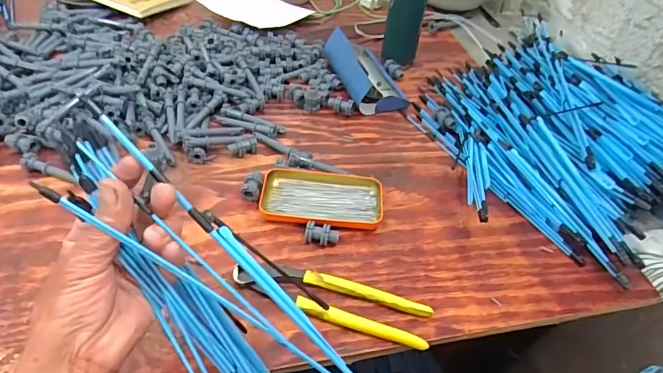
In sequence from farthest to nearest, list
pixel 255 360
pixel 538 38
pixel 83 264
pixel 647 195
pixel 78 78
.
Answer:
pixel 538 38, pixel 78 78, pixel 647 195, pixel 255 360, pixel 83 264

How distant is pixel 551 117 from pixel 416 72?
0.256 metres

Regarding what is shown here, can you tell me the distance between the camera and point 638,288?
1.721 ft

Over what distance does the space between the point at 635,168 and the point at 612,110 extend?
98 mm

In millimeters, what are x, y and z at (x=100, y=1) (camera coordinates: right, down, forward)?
(-435, -350, 870)

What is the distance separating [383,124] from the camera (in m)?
0.710

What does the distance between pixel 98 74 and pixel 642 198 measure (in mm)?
758

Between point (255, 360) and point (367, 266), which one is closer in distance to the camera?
point (255, 360)

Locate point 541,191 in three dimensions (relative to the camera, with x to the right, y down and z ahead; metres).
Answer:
(0.268, 0.006, 0.589)

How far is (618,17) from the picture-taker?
32.33 inches

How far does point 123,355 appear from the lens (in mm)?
299

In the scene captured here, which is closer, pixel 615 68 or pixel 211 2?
pixel 615 68

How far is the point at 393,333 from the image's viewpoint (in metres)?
0.452

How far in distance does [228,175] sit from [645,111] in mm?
597

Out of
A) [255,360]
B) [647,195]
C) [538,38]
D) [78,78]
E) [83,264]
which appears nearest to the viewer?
[83,264]

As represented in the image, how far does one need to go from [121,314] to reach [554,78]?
0.686 metres

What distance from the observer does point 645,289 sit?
52.8cm

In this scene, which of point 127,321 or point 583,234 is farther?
point 583,234

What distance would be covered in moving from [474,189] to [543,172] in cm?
10.1

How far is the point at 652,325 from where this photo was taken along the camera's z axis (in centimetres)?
82.9

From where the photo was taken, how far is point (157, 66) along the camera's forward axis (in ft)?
2.323

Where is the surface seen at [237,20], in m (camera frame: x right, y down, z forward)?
(-0.177, -0.311, 0.865)

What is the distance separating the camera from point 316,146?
65.7cm
